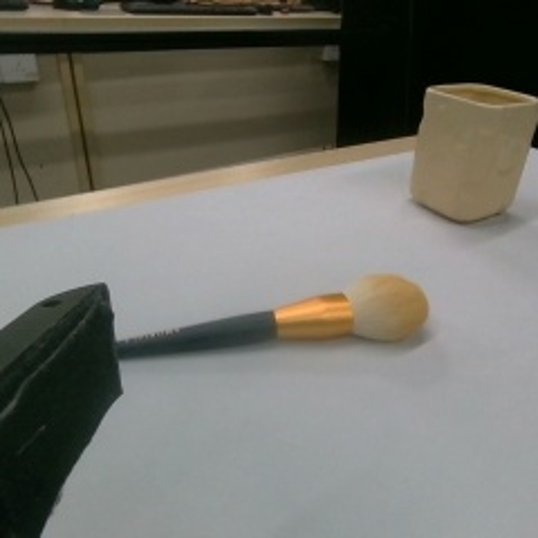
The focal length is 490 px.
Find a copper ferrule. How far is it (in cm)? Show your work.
Location: (317, 319)
Endpoints: (274, 316), (353, 316)
Size in the image = 353 - 274 = 79 px
Real size ≈ 4.6 cm
Depth = focal length * real size / size in the image = 490 * 4.6 / 79 = 28.5 cm
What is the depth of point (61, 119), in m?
1.368
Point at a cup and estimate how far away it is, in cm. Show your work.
Location: (478, 119)
Endpoints: (418, 139), (523, 165)
Size in the image = sqrt((523 - 418)^2 + (165 - 139)^2) = 108 px
Real size ≈ 9.6 cm
Depth = focal length * real size / size in the image = 490 * 9.6 / 108 = 43.6 cm
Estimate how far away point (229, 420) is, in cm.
23.9
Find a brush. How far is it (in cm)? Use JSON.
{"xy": [377, 310], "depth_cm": 28.8}
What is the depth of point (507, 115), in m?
0.399
